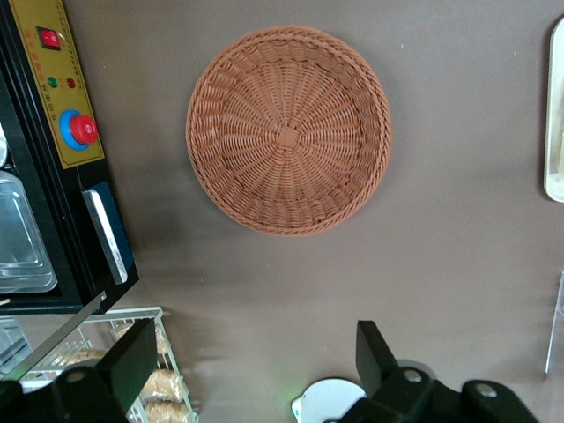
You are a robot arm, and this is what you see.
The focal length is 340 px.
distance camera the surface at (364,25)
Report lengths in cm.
47.2 centimetres
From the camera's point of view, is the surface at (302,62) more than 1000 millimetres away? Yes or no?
no
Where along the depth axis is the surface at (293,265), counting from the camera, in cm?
62.4 centimetres
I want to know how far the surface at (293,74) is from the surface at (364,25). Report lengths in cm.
11.7 centimetres
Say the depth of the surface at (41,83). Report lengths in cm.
44.0 centimetres
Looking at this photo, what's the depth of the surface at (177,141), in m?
0.561 metres
